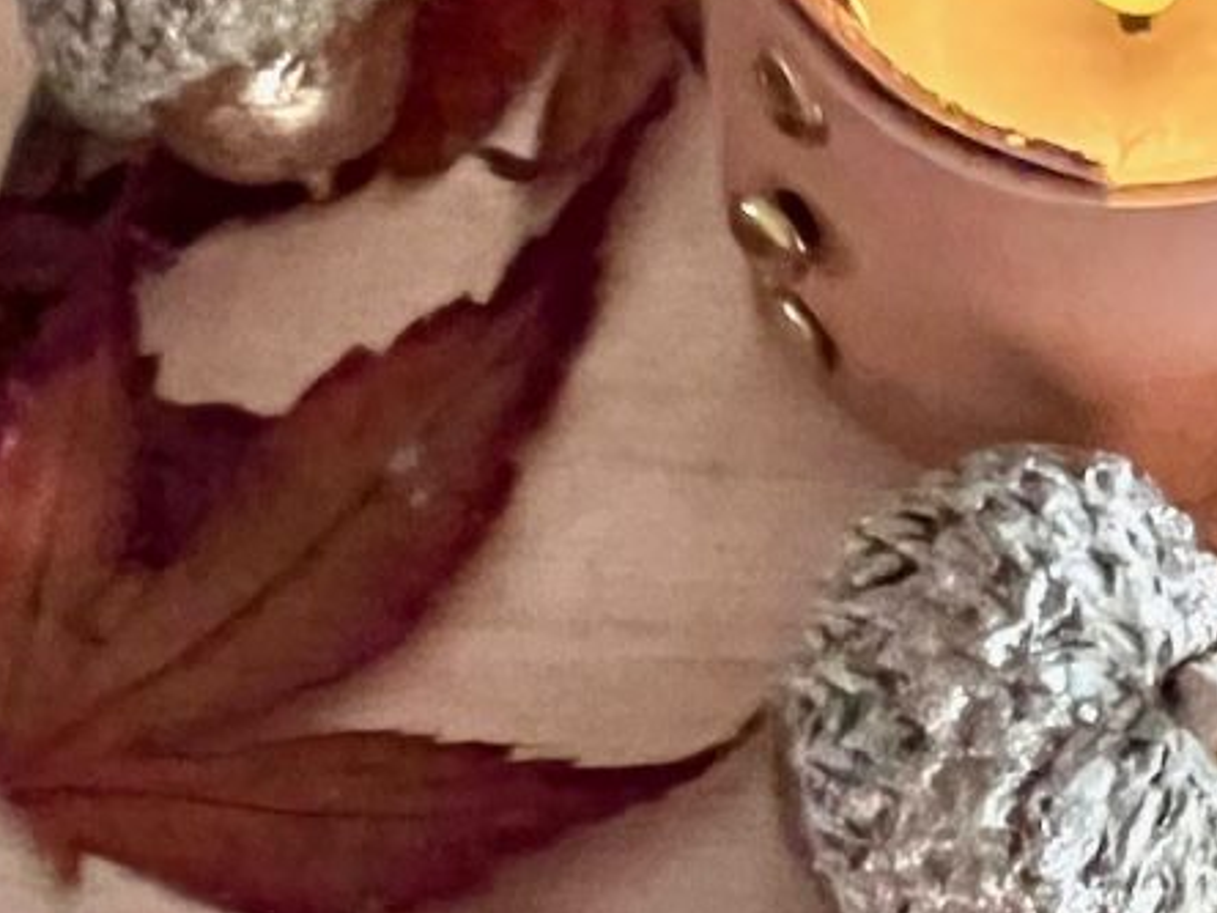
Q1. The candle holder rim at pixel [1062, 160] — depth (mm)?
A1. 259 mm, roughly.

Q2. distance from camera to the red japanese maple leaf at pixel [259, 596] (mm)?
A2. Estimated at 275 mm.

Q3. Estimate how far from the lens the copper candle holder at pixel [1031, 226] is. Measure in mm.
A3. The camera is 262 mm from the copper candle holder at pixel [1031, 226].

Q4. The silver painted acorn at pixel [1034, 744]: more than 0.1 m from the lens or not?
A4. Yes.

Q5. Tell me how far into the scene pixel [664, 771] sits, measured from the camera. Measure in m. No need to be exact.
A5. Roughly 0.27 m.

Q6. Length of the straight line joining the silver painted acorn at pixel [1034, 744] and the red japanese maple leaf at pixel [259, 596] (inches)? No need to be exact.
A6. Around 2 in.

